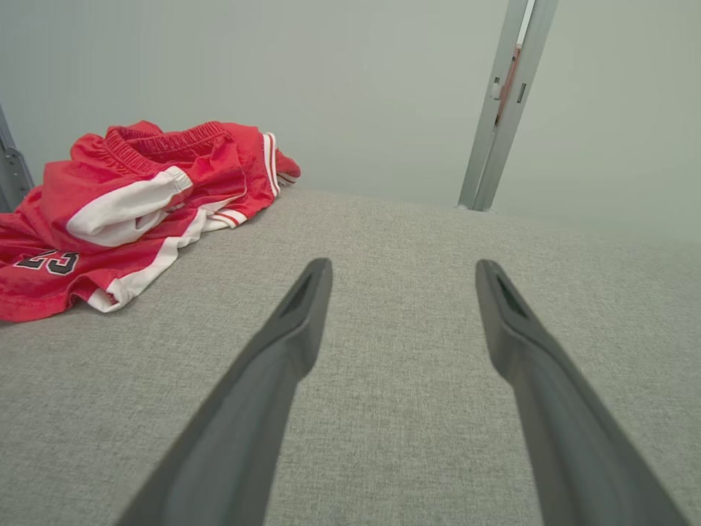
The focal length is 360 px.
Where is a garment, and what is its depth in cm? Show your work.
Location: (150, 187)
Edges: (53, 162), (142, 290)
Apparent span = √((142 − 53)² + (290 − 162)²) = 156 px
True span ≈ 11.8 cm
Distance from the camera = focal length × true span ÷ apparent span = 360 × 11.8 ÷ 156 = 27.2 cm
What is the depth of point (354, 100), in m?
0.675
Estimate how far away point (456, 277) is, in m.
0.322
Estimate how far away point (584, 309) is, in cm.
31.0
